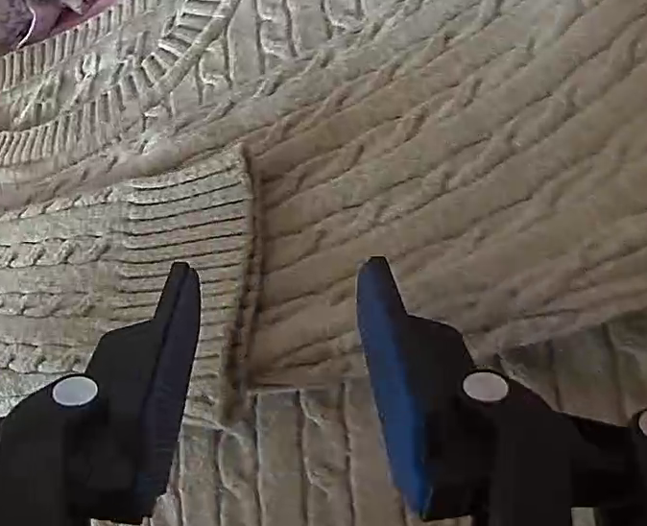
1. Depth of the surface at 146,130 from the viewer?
around 8.8 in
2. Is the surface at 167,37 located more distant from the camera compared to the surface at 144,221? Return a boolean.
true
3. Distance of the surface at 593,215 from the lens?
around 4.7 in
